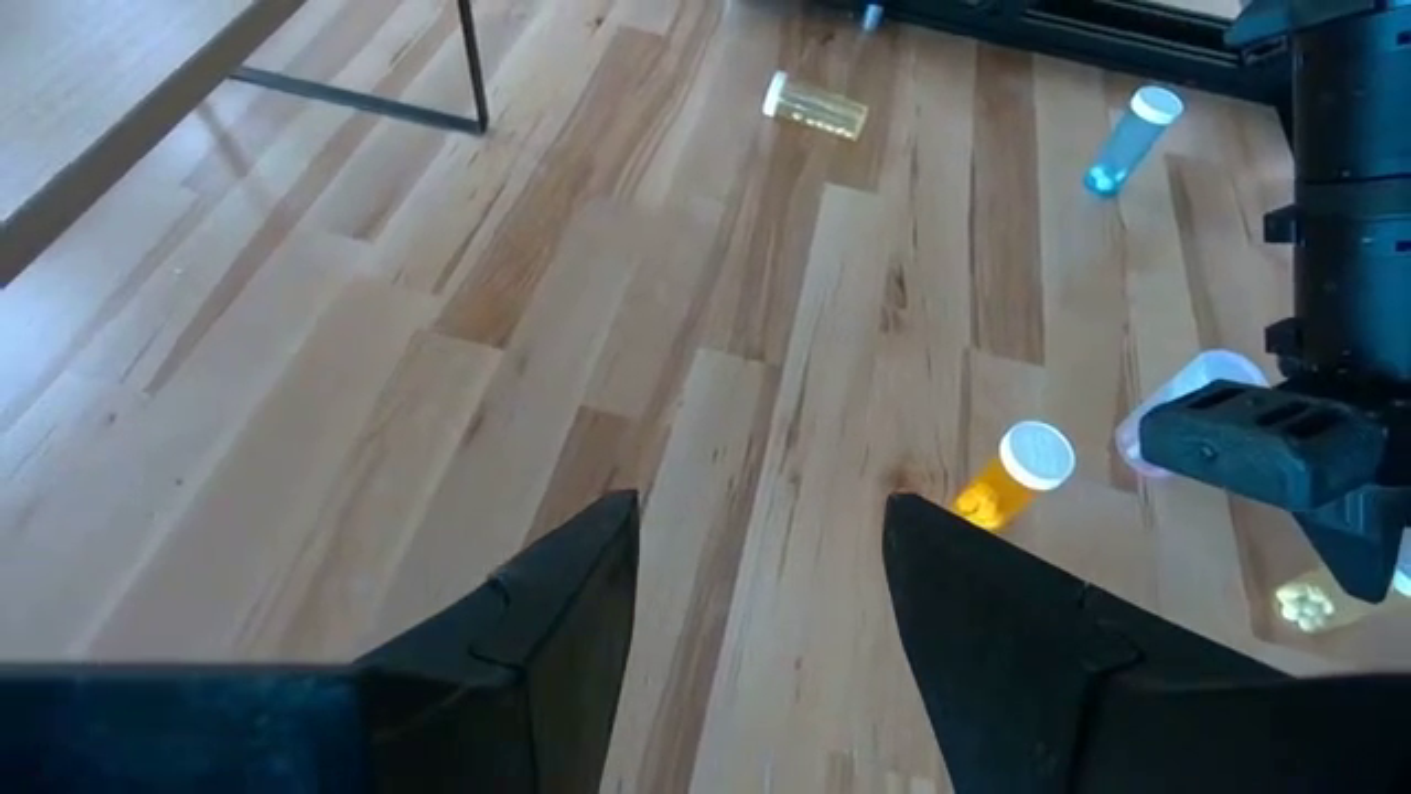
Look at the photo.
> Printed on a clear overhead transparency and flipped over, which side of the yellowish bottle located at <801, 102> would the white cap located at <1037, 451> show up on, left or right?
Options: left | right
left
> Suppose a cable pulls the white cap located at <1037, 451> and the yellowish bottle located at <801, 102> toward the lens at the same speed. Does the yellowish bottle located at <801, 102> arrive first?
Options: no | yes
no
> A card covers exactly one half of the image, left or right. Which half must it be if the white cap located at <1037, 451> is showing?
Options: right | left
left
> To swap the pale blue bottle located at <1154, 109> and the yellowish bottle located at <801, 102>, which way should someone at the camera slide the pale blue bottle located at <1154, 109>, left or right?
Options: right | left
left
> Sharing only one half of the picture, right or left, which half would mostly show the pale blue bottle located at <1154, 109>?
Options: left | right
right
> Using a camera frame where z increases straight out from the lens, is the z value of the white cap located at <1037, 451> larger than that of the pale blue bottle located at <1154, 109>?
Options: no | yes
no
